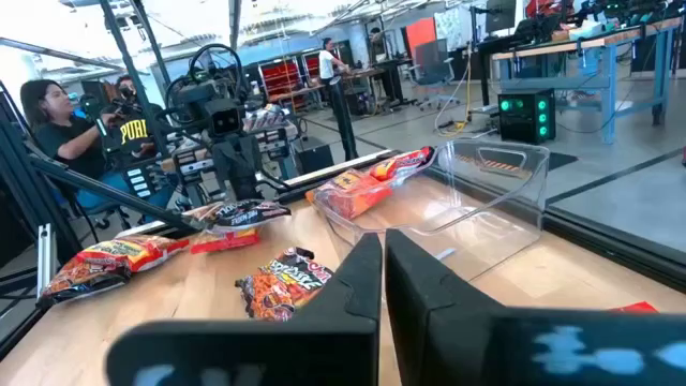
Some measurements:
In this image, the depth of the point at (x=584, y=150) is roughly 2827 mm.
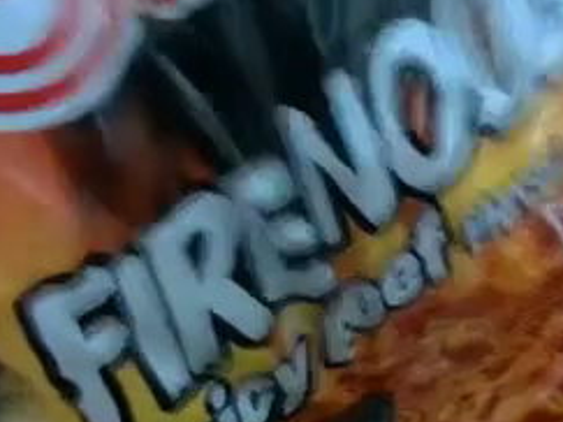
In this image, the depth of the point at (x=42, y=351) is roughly 83 mm.
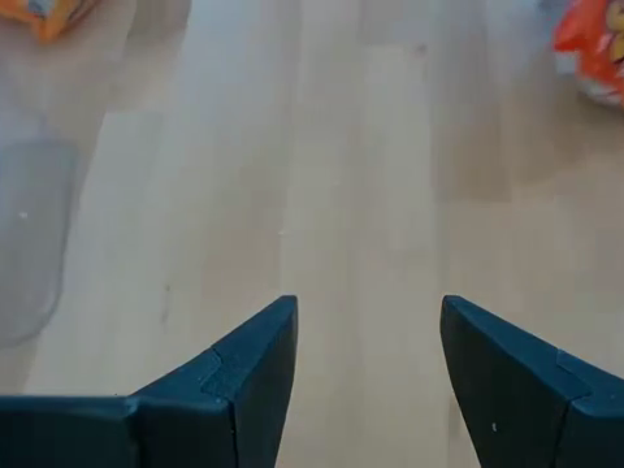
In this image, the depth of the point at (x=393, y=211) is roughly 264 mm.
